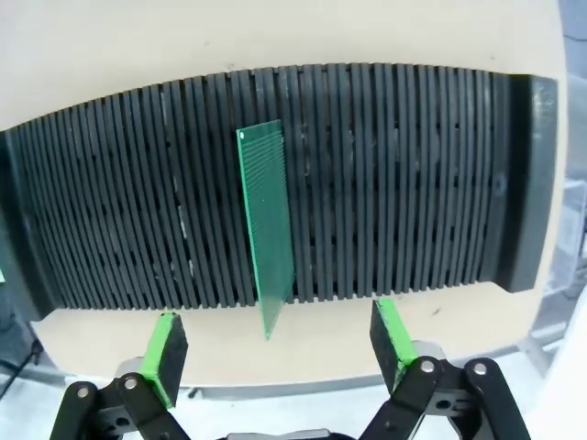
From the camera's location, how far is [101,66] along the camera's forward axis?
8.31 inches

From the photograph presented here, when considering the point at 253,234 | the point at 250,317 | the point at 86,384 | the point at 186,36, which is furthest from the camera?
the point at 250,317

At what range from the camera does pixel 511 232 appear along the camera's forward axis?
0.762 ft

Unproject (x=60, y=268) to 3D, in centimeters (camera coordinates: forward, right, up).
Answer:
(24.8, -21.5, -3.7)

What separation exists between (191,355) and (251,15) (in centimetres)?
31.0

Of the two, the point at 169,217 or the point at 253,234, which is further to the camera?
the point at 169,217

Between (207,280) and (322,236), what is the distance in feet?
0.320

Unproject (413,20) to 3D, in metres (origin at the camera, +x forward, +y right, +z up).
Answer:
(0.207, 0.090, 0.158)

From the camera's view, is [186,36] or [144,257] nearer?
[186,36]

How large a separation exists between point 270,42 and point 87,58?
0.151 m

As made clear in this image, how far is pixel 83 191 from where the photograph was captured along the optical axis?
0.747 ft

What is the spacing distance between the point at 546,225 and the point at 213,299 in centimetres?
28.5

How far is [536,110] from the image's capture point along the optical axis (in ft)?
0.616

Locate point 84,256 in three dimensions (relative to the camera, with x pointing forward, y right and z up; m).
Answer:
(0.247, -0.182, -0.024)

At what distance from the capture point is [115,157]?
21.9 centimetres

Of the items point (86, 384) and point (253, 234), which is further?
point (253, 234)

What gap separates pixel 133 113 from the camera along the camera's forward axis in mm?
210

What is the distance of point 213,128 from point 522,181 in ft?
0.770

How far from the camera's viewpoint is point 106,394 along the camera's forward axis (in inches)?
3.30

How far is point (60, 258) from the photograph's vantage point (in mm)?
247

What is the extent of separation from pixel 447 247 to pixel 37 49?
0.399 m

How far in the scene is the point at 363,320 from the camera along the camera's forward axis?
29.6cm

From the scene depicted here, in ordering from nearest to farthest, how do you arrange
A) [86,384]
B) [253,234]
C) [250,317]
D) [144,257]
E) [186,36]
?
[86,384] → [253,234] → [186,36] → [144,257] → [250,317]
